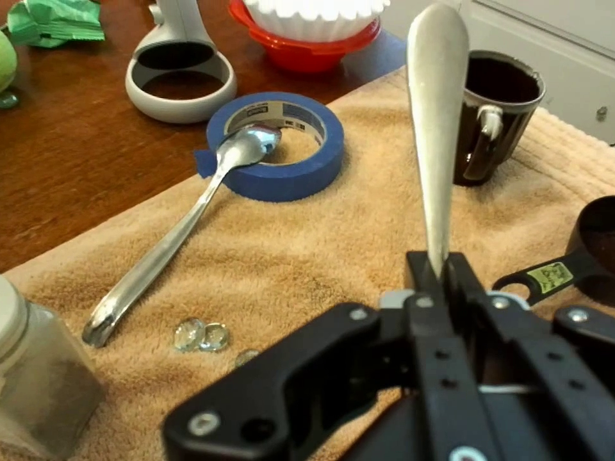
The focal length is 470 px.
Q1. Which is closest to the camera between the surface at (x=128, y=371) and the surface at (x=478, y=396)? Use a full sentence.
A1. Of the surface at (x=478, y=396) and the surface at (x=128, y=371), the one nearer the lens is the surface at (x=478, y=396).

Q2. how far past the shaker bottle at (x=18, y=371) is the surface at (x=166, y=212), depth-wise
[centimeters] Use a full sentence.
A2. The camera's distance to the surface at (x=166, y=212) is greater than its distance to the shaker bottle at (x=18, y=371) by 15.8 cm.

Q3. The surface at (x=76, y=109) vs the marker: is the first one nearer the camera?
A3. I'd need a view that shows the marker, and this one doesn't.

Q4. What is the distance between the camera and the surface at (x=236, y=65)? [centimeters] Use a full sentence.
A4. Along the camera's viewing axis, the surface at (x=236, y=65) is 48.1 cm out.

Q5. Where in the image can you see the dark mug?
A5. (x=501, y=115)

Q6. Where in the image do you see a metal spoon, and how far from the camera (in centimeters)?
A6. (x=437, y=115), 17.1 cm

